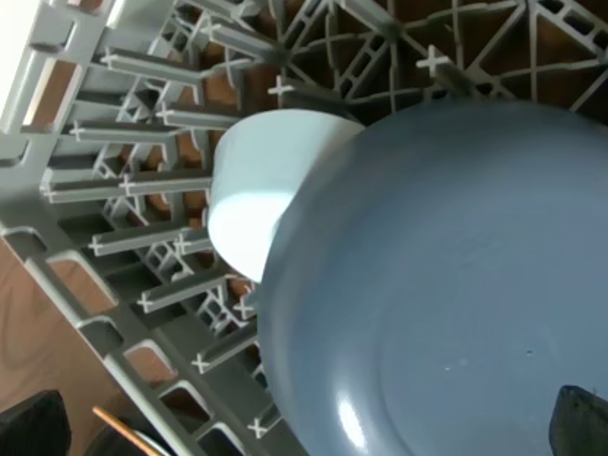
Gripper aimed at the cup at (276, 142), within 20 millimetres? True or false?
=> False
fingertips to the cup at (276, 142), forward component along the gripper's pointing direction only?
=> 148 millimetres
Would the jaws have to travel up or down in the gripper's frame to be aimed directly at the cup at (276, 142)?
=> Up
